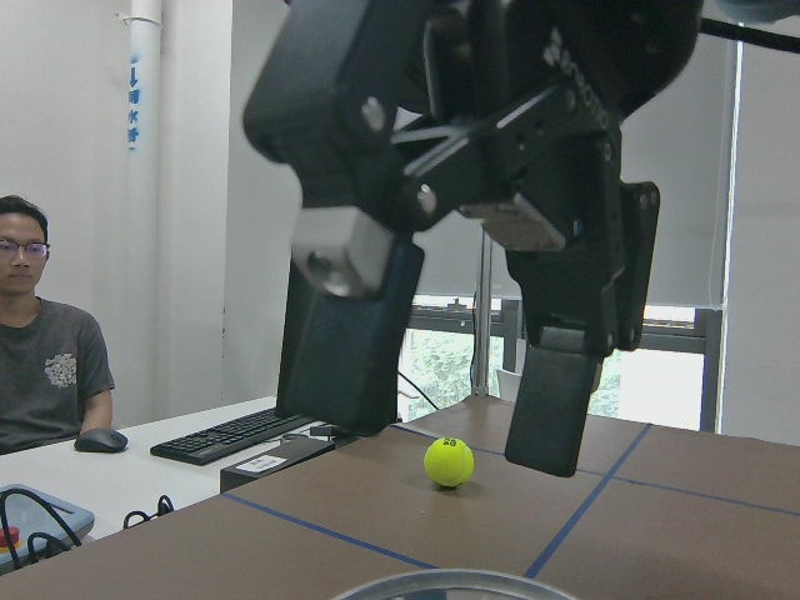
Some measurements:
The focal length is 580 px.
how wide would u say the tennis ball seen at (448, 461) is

67 millimetres.

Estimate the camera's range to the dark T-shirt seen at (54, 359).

1606 millimetres.

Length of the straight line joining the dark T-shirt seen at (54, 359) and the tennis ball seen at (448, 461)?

1314 millimetres.

